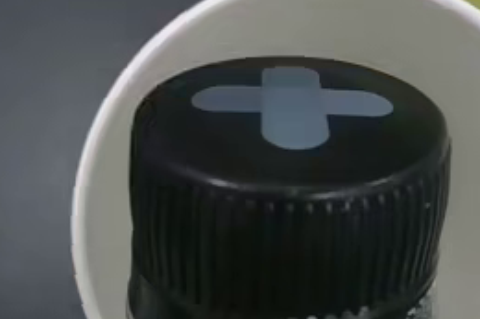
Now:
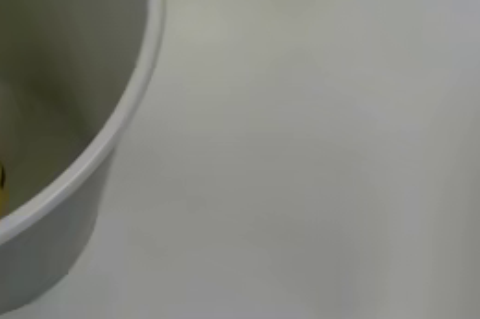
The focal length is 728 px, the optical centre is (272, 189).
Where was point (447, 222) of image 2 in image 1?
out of view
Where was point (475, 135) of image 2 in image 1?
out of view
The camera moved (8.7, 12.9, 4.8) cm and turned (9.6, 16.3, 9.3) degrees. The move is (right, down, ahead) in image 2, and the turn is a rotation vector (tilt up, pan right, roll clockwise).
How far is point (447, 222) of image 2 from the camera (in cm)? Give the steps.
Match in image 1: out of view, so can't triangulate
Estimated depth: about 50.3 cm
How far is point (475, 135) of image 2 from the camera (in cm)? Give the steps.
Match in image 1: out of view, so can't triangulate
Estimated depth: about 53.1 cm
